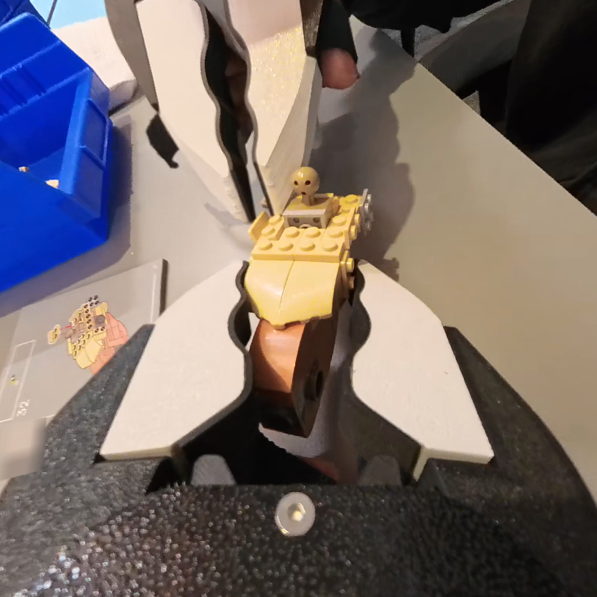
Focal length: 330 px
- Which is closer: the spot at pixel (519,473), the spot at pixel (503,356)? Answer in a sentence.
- The spot at pixel (519,473) is in front.
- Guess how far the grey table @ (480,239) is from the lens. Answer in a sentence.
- It's 17.1 centimetres away.
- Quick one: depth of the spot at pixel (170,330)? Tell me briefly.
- About 9.0 centimetres from the camera.
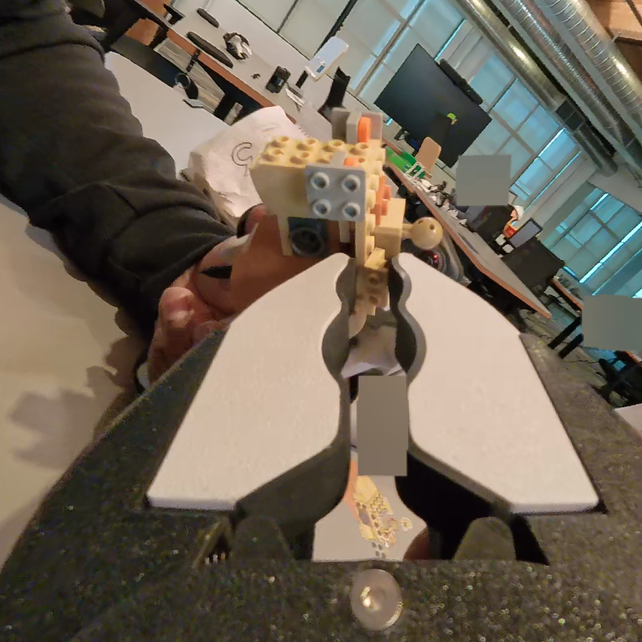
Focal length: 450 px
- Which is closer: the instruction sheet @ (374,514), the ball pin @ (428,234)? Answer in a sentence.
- The ball pin is in front.
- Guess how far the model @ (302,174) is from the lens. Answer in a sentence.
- It's 12.2 centimetres away.
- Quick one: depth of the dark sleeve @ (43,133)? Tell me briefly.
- About 30.0 centimetres from the camera.
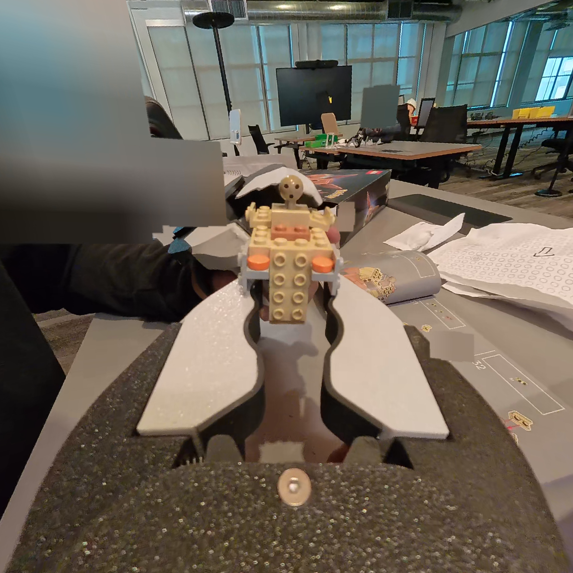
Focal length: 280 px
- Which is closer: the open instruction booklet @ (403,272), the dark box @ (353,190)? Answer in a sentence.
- The open instruction booklet is in front.
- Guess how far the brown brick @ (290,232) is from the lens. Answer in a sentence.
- It's 11.2 centimetres away.
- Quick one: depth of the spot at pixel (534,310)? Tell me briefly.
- About 27.6 centimetres from the camera.
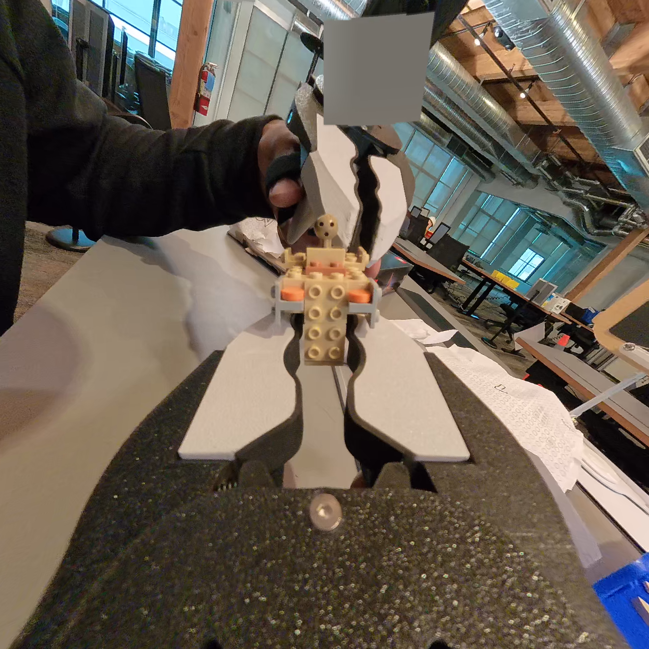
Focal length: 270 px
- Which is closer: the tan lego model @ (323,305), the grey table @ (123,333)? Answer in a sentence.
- The tan lego model is in front.
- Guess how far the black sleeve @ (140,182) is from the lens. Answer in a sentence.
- It's 27.6 centimetres away.
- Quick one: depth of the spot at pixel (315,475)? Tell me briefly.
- About 19.5 centimetres from the camera.
